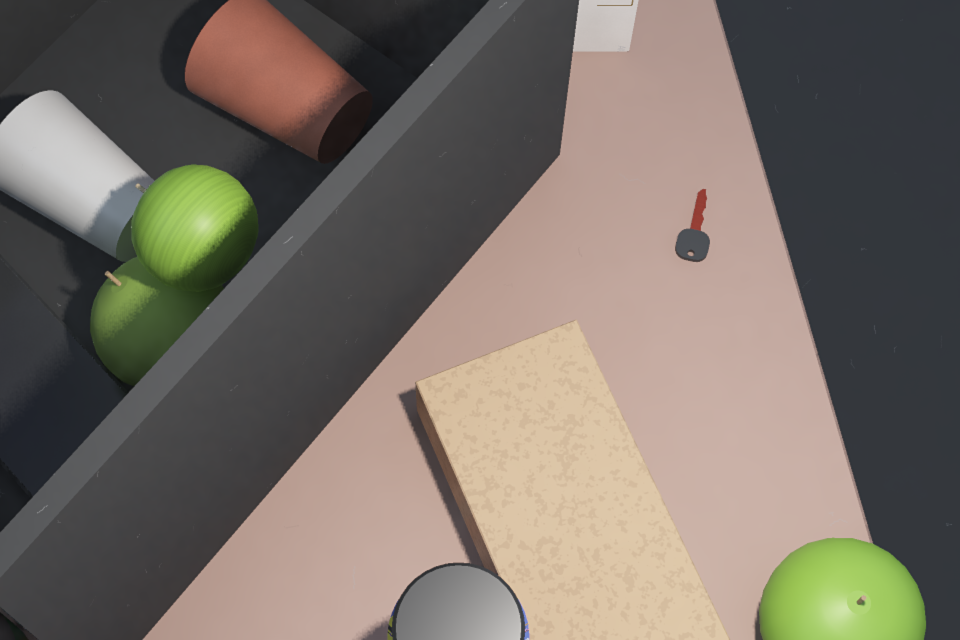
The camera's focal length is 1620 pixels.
Tell me how far into the scene the key seen at <694, 234> sits, measured from the camera. Answer in centimeters. Reply in plain English.
Answer: 94.3 centimeters or so.
closer to camera: point <168, 457> or the cup seen at <70, 172>? Reply in plain English.
Answer: It's point <168, 457>.
What's the straight distance from point <932, 587> over to the cup seen at <70, 172>, in centimeters? Reply in plain English.
Answer: Best guess: 104.8 centimeters.
Report the point-to-point distance between the key seen at <694, 234> and point <125, 414>. Answer in centimeters. Reply in plain English.
Answer: 39.6 centimeters
What distance is point <189, 264> from the camera at, in centimeters? Reply in plain English.
Answer: 80.7 centimeters from the camera.
Which is closer to where the photo was taken from, point <125, 414> or point <932, 587>? Reply in plain English.
Answer: Point <125, 414>, by the look of it.
